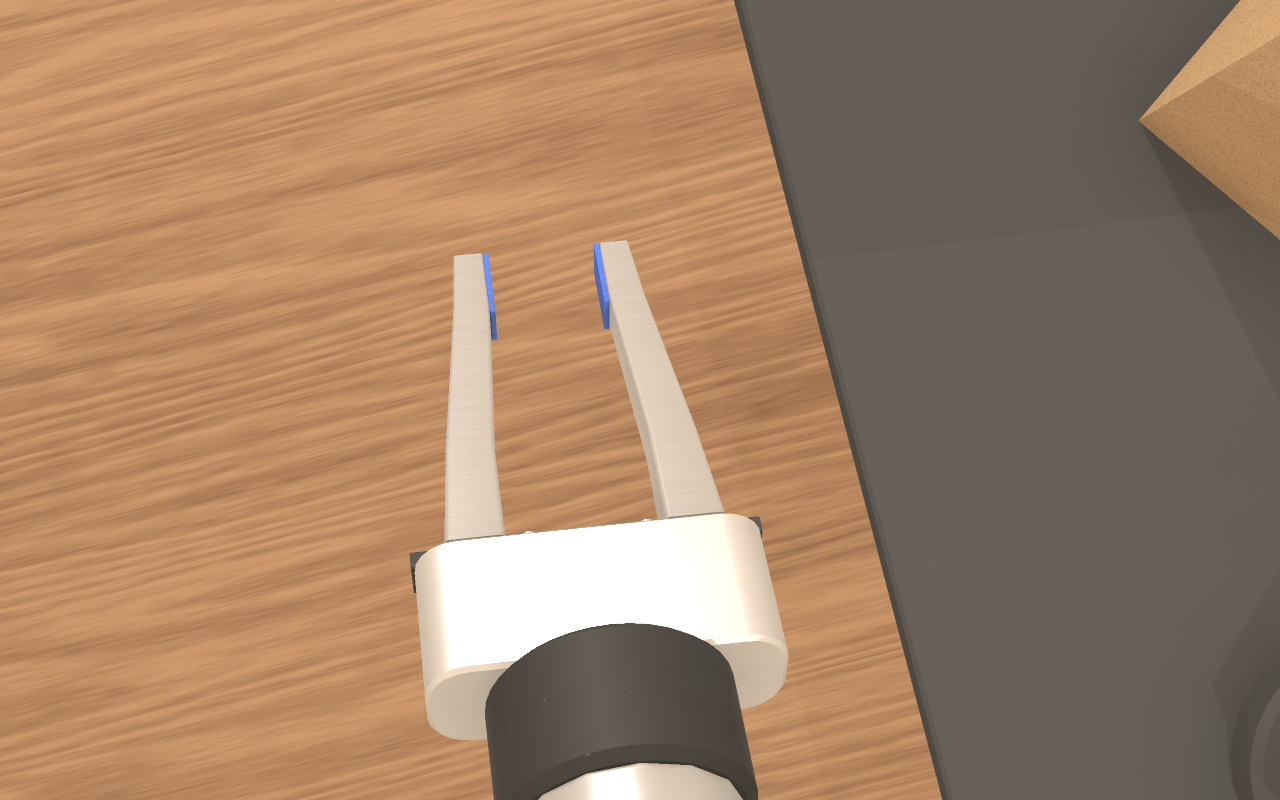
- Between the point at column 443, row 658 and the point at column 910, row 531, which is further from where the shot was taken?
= point at column 910, row 531
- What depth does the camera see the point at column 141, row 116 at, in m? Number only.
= 1.52
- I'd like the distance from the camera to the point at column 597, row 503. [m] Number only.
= 1.52
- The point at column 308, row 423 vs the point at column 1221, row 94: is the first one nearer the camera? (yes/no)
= no
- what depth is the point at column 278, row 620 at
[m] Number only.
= 1.52
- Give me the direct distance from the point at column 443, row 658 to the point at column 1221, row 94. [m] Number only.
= 0.39
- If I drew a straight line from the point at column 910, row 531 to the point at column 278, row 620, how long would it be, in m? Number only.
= 0.80
